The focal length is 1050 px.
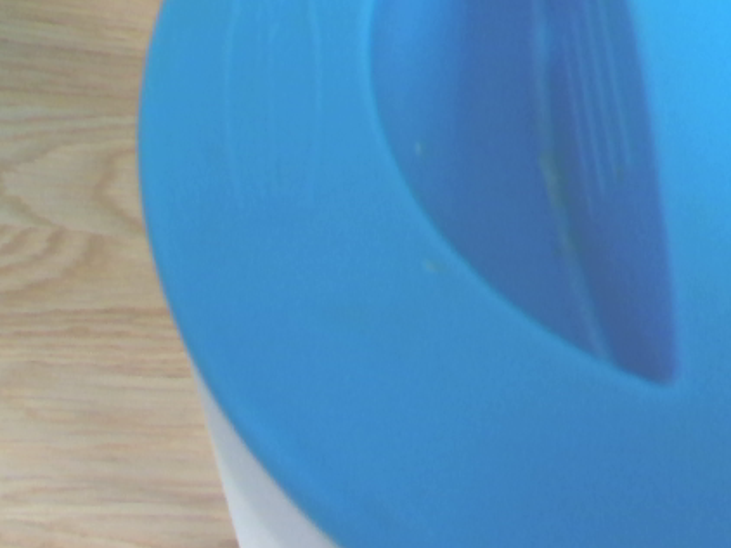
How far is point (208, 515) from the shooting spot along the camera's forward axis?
33.3cm

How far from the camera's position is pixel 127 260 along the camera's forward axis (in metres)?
0.366

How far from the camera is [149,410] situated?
13.59 inches

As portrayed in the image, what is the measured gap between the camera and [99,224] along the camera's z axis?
0.370 m

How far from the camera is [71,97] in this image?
1.281 feet

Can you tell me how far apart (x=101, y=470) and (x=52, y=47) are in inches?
6.56

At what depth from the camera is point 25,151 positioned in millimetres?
380

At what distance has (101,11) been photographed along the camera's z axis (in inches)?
16.03

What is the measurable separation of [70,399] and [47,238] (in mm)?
60

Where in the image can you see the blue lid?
[527,250]

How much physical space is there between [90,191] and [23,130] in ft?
0.120

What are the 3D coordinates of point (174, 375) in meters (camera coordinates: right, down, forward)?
(-0.064, 0.034, 0.350)

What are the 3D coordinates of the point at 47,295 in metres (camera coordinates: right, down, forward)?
(-0.109, 0.007, 0.358)

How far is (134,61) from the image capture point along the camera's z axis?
1.311ft

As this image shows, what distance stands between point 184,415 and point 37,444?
4.8 centimetres
